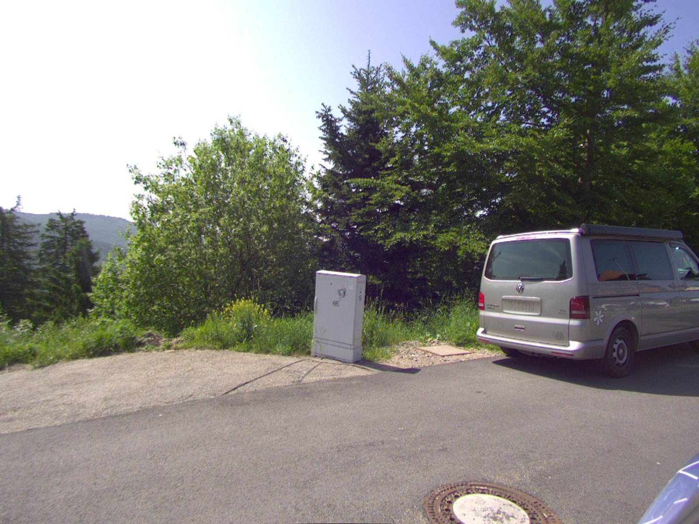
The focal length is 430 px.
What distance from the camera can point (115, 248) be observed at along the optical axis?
1184 cm

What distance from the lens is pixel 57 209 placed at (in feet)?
170

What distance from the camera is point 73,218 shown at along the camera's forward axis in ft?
173

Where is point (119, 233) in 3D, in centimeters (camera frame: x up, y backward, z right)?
(84, -1325, -707)

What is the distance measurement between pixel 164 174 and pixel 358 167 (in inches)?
248

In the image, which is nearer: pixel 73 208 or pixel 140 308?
pixel 140 308

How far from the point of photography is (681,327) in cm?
657

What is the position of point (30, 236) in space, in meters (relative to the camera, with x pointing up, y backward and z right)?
(2.80, -49.15, -36.51)

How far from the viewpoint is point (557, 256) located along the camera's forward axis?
233 inches

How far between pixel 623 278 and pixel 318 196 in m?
9.18

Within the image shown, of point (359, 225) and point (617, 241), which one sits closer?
point (617, 241)

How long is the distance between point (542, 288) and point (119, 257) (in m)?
10.7

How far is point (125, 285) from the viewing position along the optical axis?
39.6ft

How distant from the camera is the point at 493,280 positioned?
6650mm

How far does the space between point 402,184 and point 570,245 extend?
7907 millimetres

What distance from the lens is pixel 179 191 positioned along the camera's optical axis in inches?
428

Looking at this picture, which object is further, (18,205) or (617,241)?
(18,205)

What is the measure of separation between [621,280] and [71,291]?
32837mm

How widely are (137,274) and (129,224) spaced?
1.60 metres

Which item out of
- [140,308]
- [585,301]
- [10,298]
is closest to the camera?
[585,301]

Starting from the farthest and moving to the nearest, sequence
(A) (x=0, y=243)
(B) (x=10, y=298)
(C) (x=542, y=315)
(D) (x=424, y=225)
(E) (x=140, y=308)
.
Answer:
1. (A) (x=0, y=243)
2. (B) (x=10, y=298)
3. (E) (x=140, y=308)
4. (D) (x=424, y=225)
5. (C) (x=542, y=315)

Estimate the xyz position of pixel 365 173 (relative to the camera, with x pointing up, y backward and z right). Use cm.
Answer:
(270, -1374, 50)

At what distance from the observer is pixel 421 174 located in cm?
1583
